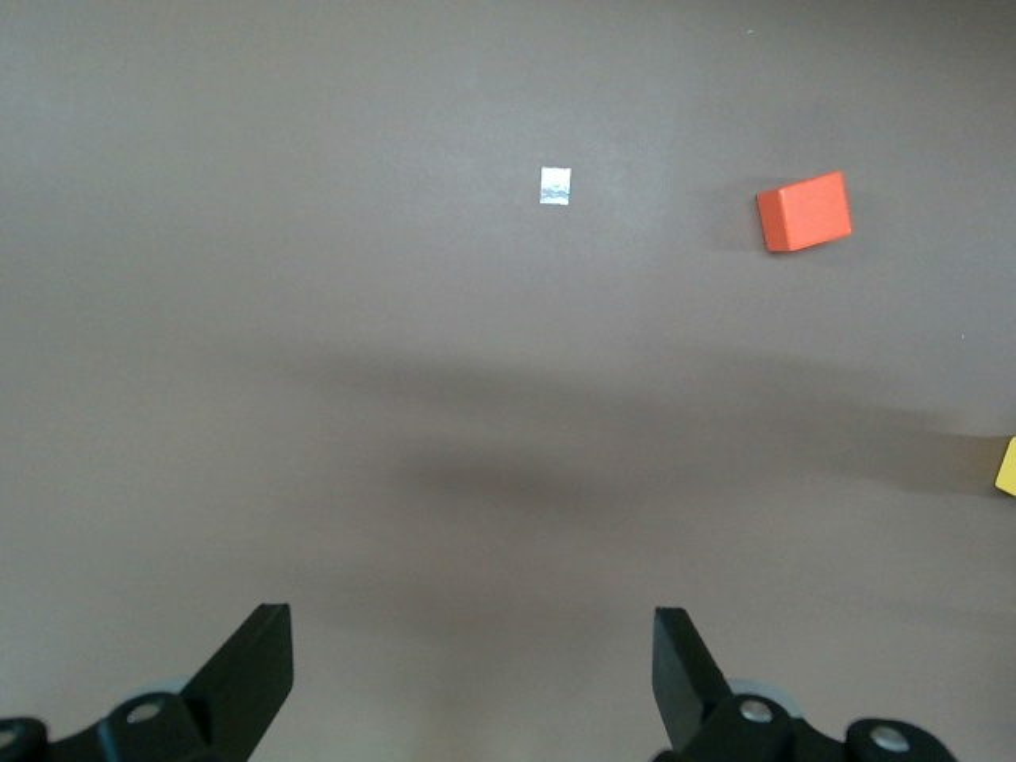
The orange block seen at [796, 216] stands 5 centimetres high.
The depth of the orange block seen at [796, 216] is 46 centimetres.
